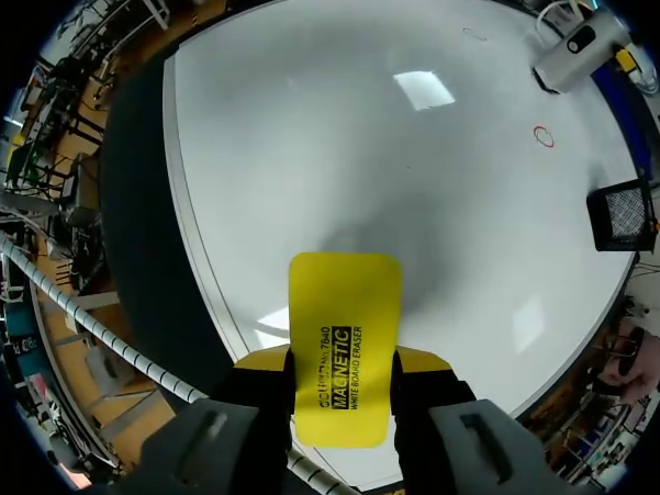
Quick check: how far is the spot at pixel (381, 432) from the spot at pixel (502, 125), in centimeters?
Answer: about 25.5cm
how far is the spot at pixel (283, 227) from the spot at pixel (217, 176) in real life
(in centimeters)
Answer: about 6.9cm
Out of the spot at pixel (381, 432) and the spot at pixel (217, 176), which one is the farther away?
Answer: the spot at pixel (217, 176)
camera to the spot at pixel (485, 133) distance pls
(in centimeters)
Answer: about 15.0cm
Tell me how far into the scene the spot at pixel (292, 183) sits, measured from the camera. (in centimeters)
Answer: about 15.4cm
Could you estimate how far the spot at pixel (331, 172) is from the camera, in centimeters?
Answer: about 15.3cm
